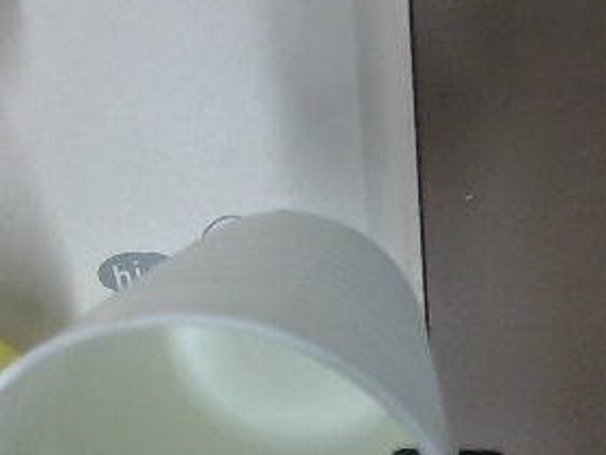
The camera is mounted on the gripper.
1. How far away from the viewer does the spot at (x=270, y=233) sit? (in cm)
The distance between the lens and the spot at (x=270, y=233) is 20.4 centimeters.
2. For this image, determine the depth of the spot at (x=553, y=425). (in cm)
From where the picture was taken, the spot at (x=553, y=425) is about 39.0 centimeters away.
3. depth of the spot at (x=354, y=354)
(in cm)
In this image, the depth of the spot at (x=354, y=354) is roughly 14.8 centimeters.
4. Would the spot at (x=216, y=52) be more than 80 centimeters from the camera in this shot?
nope
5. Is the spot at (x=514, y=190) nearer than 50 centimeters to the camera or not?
yep
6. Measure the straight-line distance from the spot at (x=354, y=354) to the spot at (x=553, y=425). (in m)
From the spot at (x=354, y=354) to the spot at (x=553, y=425) it is 0.264 meters.
